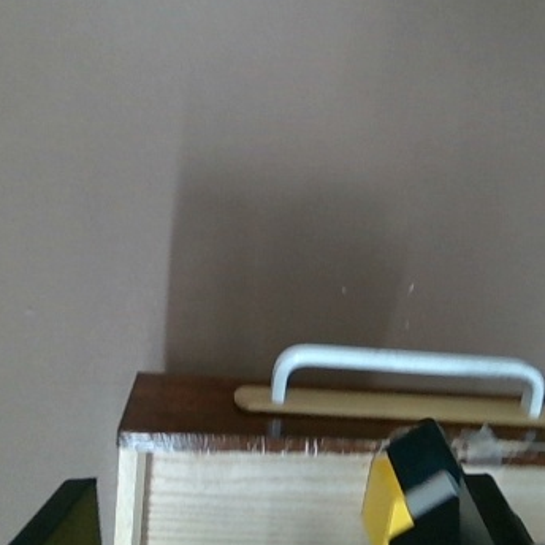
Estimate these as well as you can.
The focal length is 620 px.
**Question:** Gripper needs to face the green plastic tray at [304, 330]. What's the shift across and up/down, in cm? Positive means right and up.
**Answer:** Not found

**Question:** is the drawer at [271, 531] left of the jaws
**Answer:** Yes

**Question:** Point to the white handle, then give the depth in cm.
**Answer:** [406, 357], 35.5 cm

